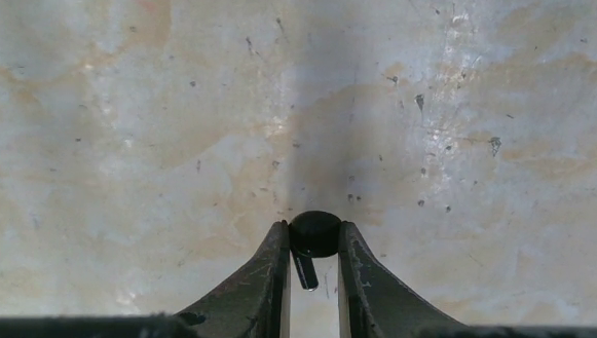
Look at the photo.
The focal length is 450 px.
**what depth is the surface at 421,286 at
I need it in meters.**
Roughly 0.170 m.

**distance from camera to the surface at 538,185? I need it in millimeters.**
Roughly 148 mm.

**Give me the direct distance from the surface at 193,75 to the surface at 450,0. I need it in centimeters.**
Roughly 8.3 cm.

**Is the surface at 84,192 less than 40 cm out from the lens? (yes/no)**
Yes.

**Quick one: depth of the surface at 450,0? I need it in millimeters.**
Roughly 128 mm.

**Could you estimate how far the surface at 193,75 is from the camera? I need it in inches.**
Roughly 5.8 in.

